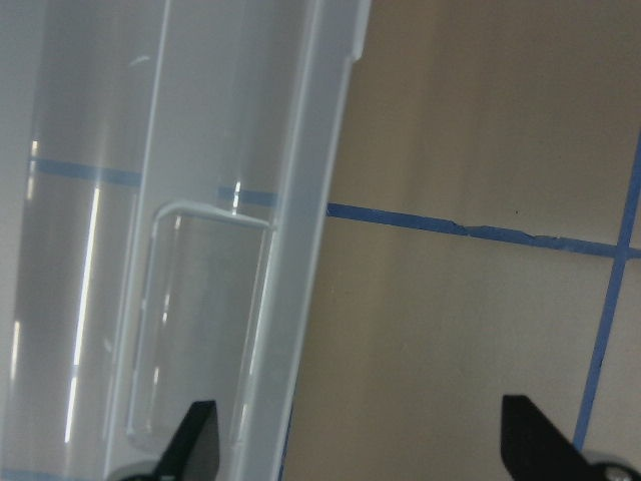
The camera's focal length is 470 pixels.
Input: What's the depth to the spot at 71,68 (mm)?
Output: 323 mm
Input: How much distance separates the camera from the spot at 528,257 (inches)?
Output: 14.1 in
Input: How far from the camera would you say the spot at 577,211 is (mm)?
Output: 354 mm
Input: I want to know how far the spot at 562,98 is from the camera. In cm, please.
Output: 34.3 cm
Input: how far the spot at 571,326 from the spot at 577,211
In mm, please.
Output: 90 mm
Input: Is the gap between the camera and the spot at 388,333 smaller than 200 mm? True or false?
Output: False
